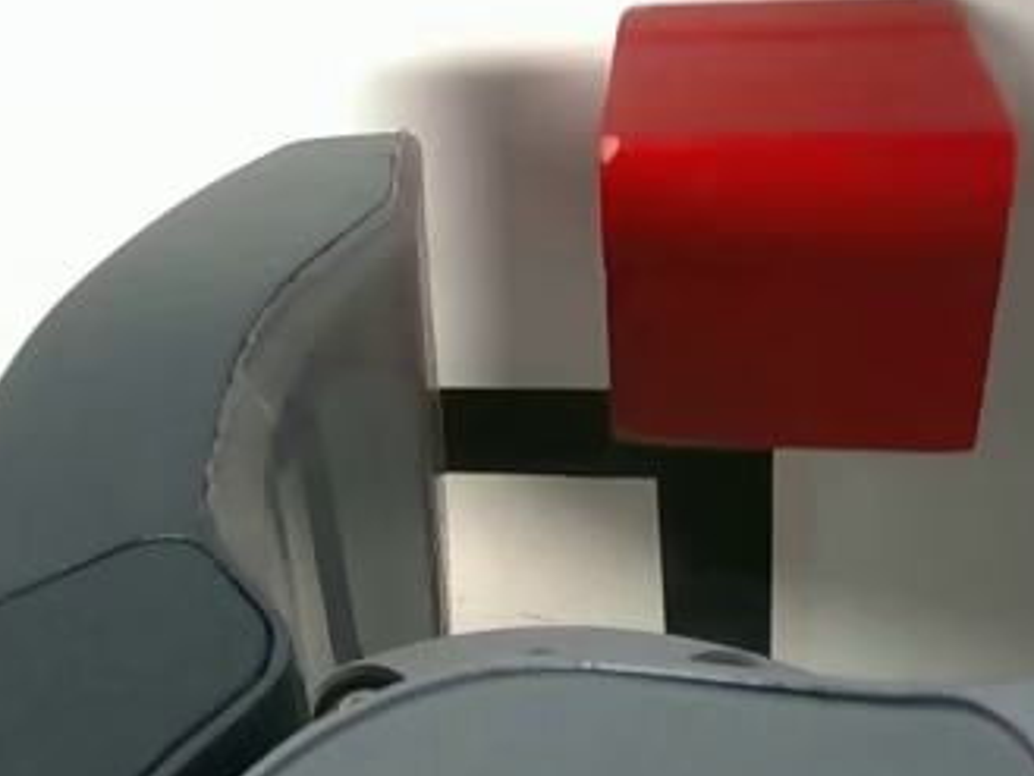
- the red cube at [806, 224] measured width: 4.0 cm
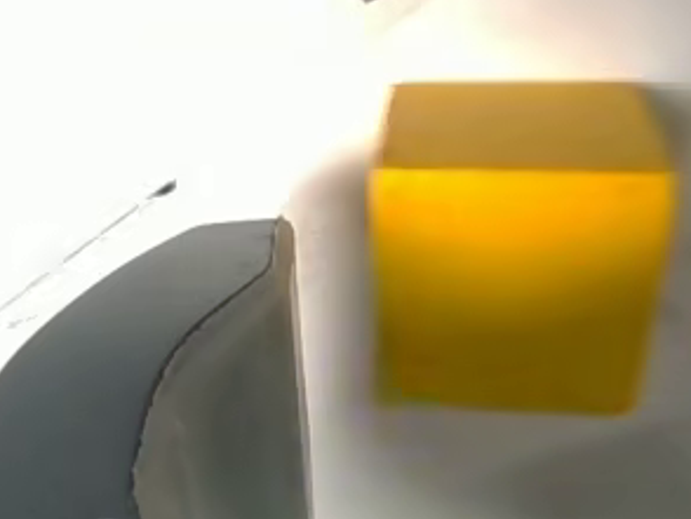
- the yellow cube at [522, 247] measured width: 4.1 cm
